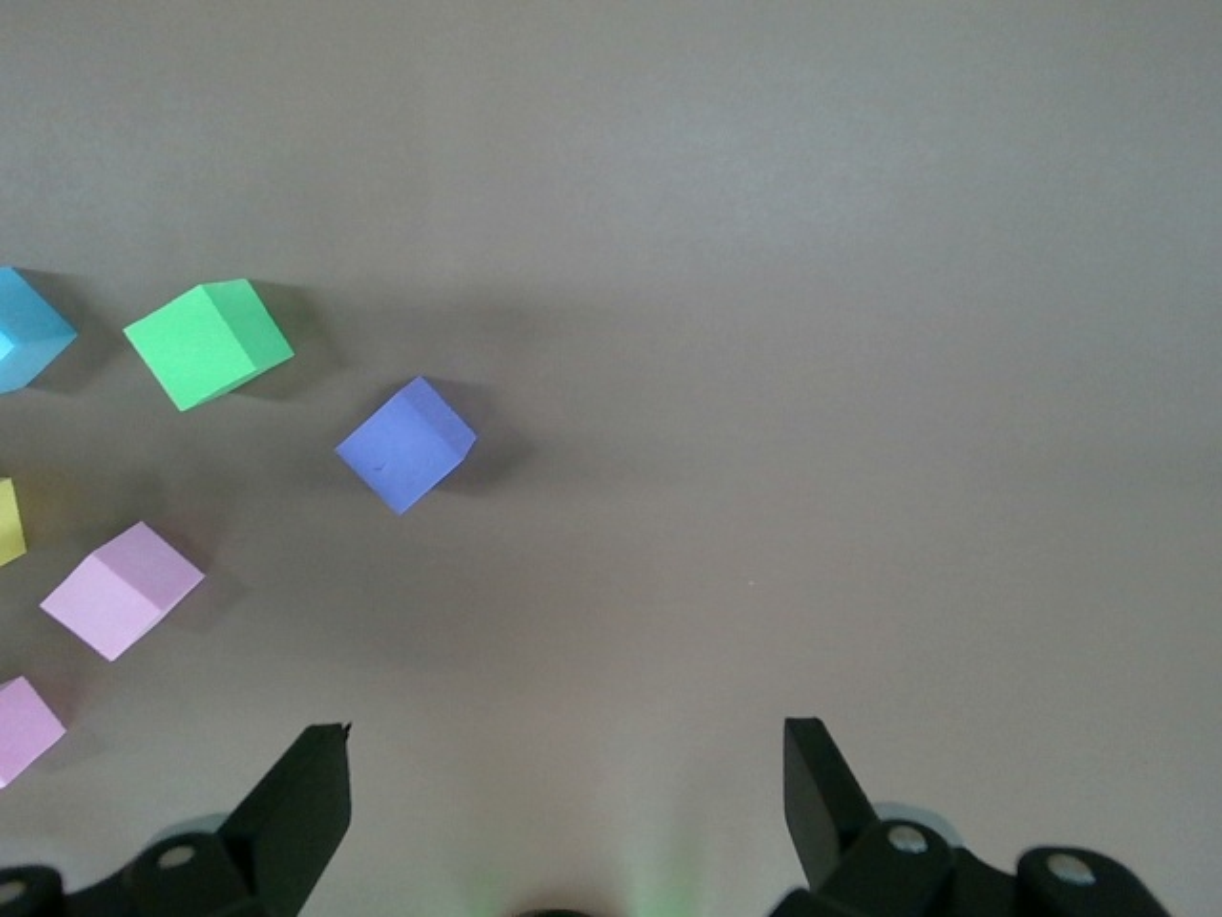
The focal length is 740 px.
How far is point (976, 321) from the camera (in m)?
0.51
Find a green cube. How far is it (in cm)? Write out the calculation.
Pixel: (209, 342)
Endpoints: (153, 375), (266, 308)
Size in pixels = √((266 − 153)² + (375 − 308)²) = 131 px
Real size ≈ 8.3 cm
Depth = focal length × real size / size in pixels = 740 × 8.3 / 131 = 46.9 cm
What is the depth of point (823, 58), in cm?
46.3
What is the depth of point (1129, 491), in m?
0.55
